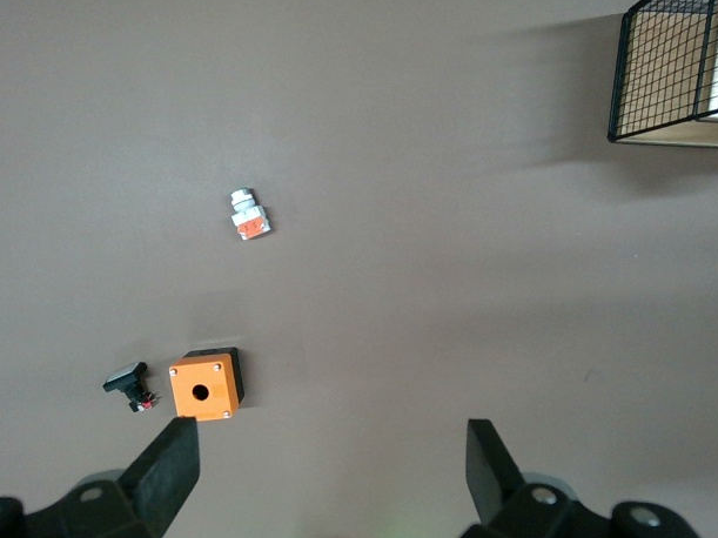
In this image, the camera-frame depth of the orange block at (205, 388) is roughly 0.589m.
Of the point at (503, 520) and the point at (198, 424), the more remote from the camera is the point at (198, 424).
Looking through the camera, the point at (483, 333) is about 0.630m away.
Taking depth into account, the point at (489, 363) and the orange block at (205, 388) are 0.386m apart.
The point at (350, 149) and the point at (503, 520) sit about 0.546m from each other.
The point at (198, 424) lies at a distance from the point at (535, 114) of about 0.632m.
